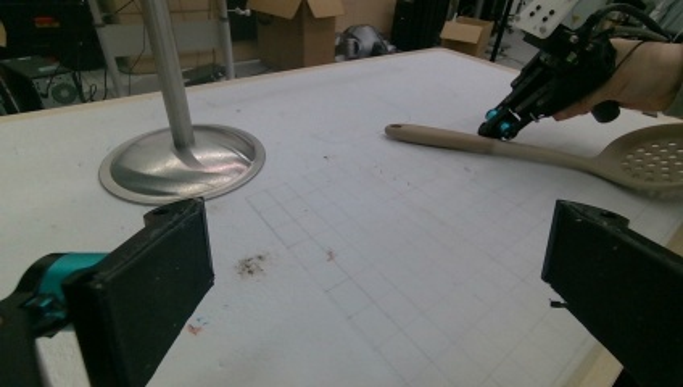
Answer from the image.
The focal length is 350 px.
Pixel 269,97 lies at roughly 19 inches from the camera.
Between pixel 310,128 and pixel 389,305, the nearer to the camera turns out to be pixel 389,305.
In this image, the depth of pixel 139,36 is roughly 67 inches.
Comparing how far pixel 281,229 and pixel 206,131 are from the camera, the nearer is pixel 281,229.
Measured from the camera, pixel 42,42 is 80 inches away.
